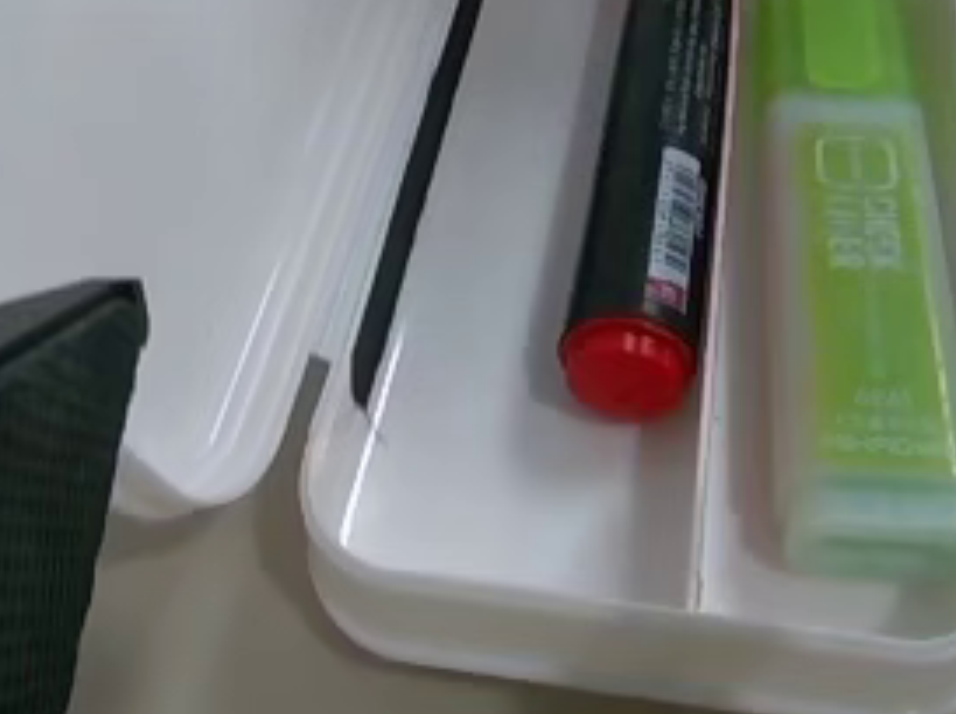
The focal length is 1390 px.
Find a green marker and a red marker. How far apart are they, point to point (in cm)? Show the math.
Green marker: pixel (863, 239), depth ~ 20.0 cm
Red marker: pixel (649, 138), depth ~ 20.6 cm
Difference across the image ~ 3.4 cm
Depth difference = 20.6 - 20.0 = 0.6 cm
Distance = sqrt(difference across the image**2 + depth difference**2) = sqrt(3.4**2 + 0.6**2) = 3.5 cm
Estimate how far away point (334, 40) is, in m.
0.219
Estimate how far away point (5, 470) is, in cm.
7.6
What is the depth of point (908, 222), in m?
0.203
